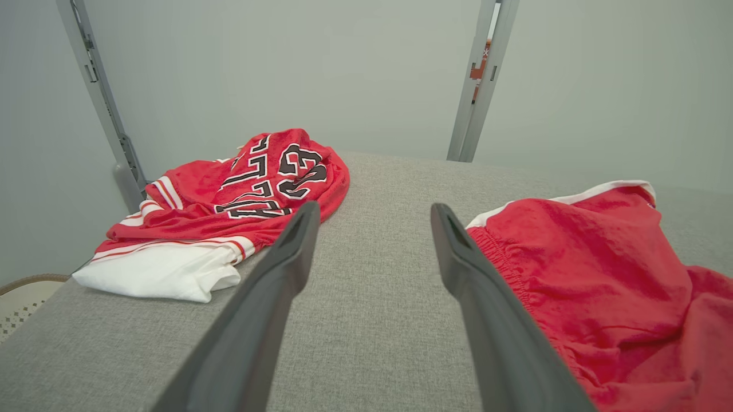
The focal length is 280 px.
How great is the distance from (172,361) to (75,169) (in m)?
0.60

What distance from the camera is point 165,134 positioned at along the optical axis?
2.636 feet

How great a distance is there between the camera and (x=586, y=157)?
0.76 m

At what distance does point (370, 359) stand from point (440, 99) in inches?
26.03

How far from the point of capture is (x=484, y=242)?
245 mm

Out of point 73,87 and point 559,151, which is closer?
point 73,87

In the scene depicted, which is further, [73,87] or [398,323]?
[73,87]

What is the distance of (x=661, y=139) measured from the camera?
2.341ft

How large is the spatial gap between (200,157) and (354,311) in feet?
2.66

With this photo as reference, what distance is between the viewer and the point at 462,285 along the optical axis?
7.8 cm

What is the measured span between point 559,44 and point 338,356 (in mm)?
791

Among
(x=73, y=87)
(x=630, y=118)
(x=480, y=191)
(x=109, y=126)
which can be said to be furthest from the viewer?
(x=630, y=118)

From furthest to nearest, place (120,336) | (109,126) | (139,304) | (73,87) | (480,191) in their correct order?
(109,126) → (73,87) → (480,191) → (139,304) → (120,336)

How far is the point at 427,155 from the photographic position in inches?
31.07

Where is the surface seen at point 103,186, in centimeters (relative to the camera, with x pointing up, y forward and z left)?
(2.5, 59.8, 58.1)

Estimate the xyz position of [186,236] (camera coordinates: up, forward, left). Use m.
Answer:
(-0.036, 0.257, 0.166)

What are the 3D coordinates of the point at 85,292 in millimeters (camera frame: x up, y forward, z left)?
(-81, 226, 238)

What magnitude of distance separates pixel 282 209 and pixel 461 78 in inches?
23.37

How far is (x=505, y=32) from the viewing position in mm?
627

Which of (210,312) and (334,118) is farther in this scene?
(334,118)

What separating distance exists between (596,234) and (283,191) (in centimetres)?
30.4

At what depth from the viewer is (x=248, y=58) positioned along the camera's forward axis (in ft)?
2.25

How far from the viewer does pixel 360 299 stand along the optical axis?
22.7cm
